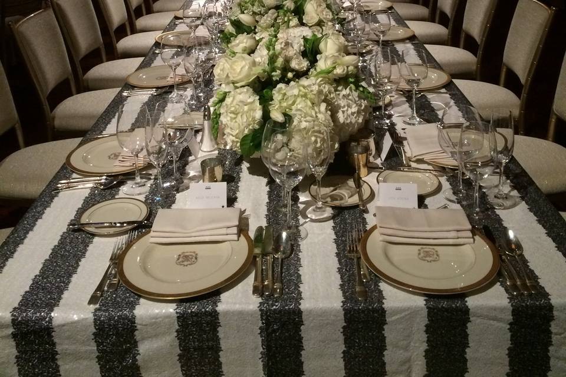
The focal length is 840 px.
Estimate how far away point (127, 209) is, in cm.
185.5
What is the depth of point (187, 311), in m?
1.54
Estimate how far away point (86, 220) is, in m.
1.81
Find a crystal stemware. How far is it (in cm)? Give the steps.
Pixel: (477, 155)
Edges: (476, 121), (477, 219)
Apparent size = √((477 - 476)² + (219 - 121)²) = 98 px
Physical size ≈ 21.3 cm
Depth = focal length × physical size / apparent size = 840 × 21.3 / 98 = 182.6 cm
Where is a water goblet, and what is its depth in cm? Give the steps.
Pixel: (318, 169)
Edges: (318, 130), (319, 220)
Apparent size = √((319 - 318)² + (220 - 130)²) = 90 px
Physical size ≈ 19.0 cm
Depth = focal length × physical size / apparent size = 840 × 19.0 / 90 = 177.3 cm
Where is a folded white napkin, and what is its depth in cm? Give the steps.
Pixel: (423, 225)
Edges: (375, 222), (471, 229)
Apparent size = √((471 - 375)² + (229 - 222)²) = 96 px
Physical size ≈ 19.3 cm
Depth = focal length × physical size / apparent size = 840 × 19.3 / 96 = 168.9 cm
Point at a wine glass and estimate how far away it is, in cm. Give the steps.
Pixel: (288, 165)
Edges: (285, 131), (292, 231)
Apparent size = √((292 - 285)² + (231 - 131)²) = 100 px
Physical size ≈ 20.9 cm
Depth = focal length × physical size / apparent size = 840 × 20.9 / 100 = 175.6 cm
